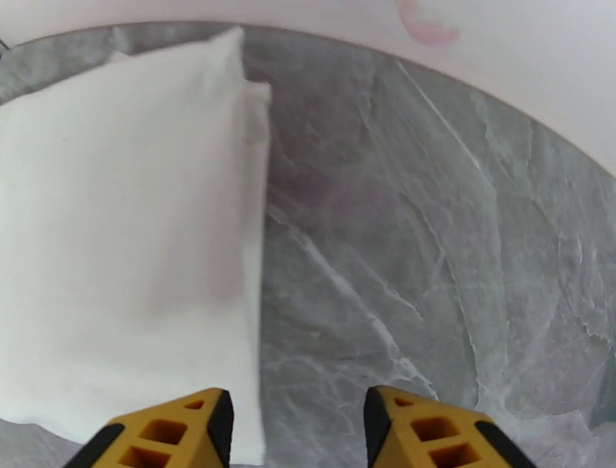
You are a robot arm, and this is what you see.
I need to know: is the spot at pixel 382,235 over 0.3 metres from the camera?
no
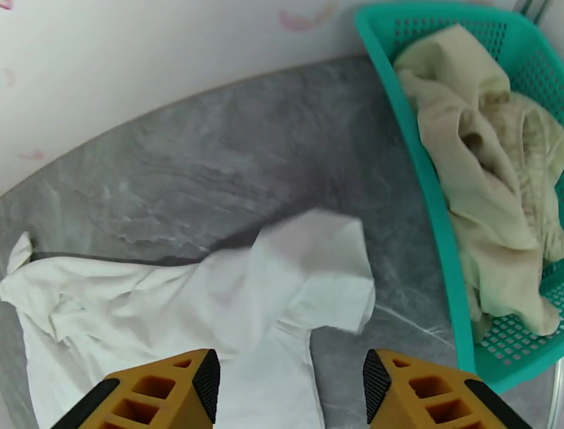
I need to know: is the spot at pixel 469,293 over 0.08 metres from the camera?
yes
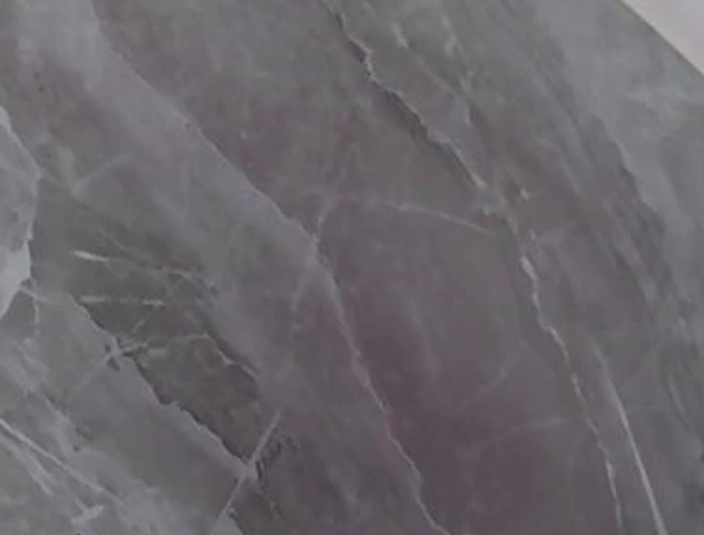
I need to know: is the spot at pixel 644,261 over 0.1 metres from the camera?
yes
